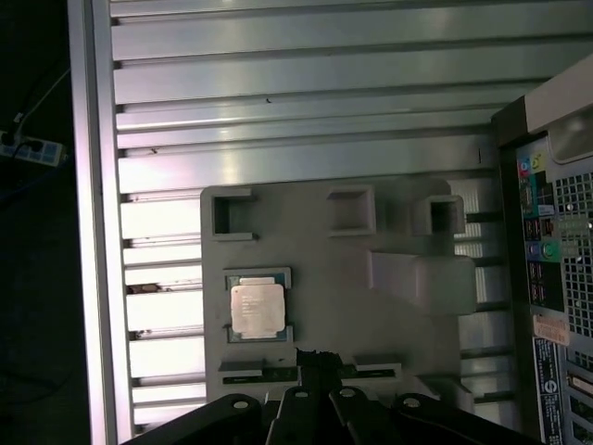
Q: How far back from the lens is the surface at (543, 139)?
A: Its depth is about 27.7 cm.
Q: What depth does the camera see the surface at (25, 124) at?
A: Close to 113.0 cm.
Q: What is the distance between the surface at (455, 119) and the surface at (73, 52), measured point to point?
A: I get 34.5 cm.
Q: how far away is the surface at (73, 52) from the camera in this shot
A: I'd say 32.1 cm.
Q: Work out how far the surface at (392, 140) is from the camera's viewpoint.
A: Roughly 32.5 cm from the viewpoint.
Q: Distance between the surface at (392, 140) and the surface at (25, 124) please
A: Roughly 125.0 cm in a straight line.
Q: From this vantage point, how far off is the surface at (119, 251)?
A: Its depth is about 31.7 cm.
